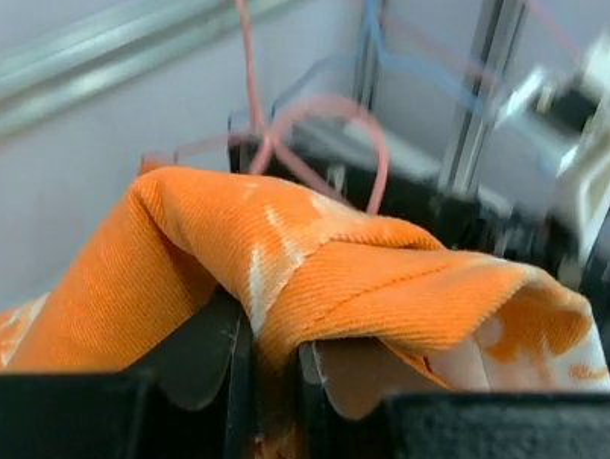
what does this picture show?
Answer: a dark gripper is holding a piece of orange and white fabric, with blurry tubes or wires and metal framing behind it.
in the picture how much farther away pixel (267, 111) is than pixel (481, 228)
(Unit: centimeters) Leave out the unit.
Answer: 44.7
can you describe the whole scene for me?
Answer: a bunched-up orange cloth with white patches is pinched between two dark gripper fingers in the foreground. behind it, out of focus, are pinkish and blue tubes or wires, some black and white equipment, and silver metal rails against pale panels.
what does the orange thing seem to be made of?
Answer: ribbed or woven fabric
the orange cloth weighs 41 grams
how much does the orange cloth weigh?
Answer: 41 grams
